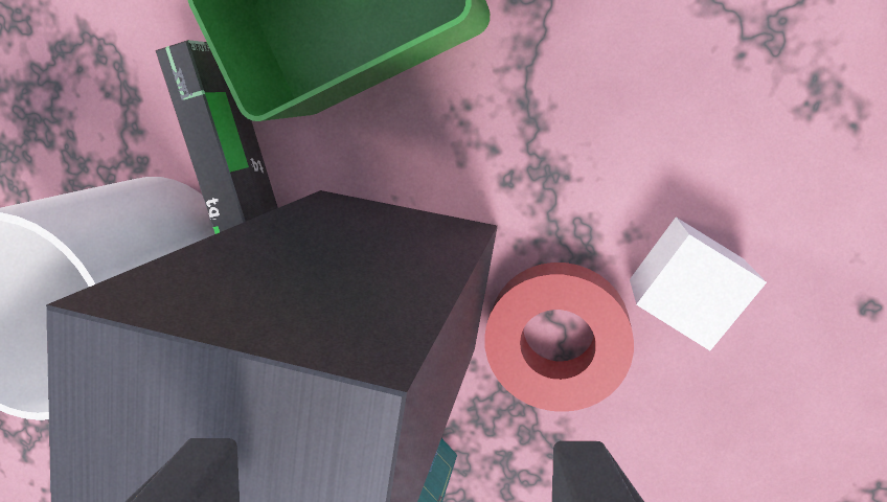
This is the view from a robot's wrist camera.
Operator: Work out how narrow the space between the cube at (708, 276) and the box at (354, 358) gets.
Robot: 6.1 cm
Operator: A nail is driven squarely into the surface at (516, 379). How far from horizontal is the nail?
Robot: 90°
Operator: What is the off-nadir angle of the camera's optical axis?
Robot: 18°
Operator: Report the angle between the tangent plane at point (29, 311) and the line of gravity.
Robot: 0°
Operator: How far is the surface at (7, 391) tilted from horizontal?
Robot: 90°
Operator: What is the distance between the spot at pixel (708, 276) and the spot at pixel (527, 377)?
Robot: 8.7 cm
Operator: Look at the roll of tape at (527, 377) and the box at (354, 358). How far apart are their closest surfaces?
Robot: 0.4 cm
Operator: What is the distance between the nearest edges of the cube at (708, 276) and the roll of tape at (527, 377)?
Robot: 0.7 cm
